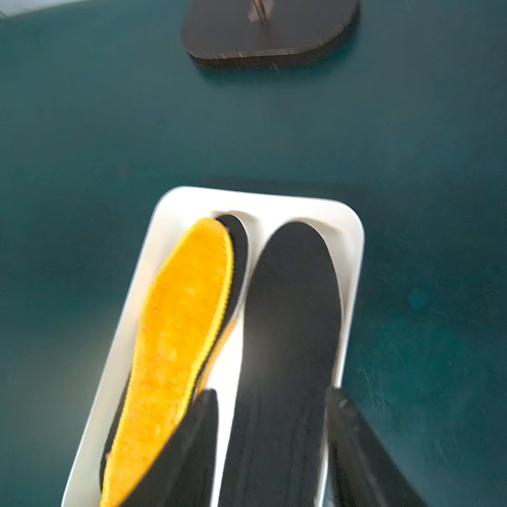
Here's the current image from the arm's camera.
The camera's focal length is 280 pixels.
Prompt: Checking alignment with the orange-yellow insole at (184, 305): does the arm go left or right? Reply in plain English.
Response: Left for the orange-yellow insole at (184, 305).

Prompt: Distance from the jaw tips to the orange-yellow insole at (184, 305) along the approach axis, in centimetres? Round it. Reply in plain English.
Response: 14 cm from the fingertips.

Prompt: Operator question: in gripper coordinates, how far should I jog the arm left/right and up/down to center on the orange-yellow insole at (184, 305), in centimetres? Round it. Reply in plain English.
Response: Move 7 cm left and 6 cm down.

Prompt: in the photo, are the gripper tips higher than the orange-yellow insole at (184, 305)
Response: No.

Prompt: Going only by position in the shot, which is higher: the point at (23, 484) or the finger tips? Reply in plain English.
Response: In the shot, the finger tips appear higher than the point at (23, 484).

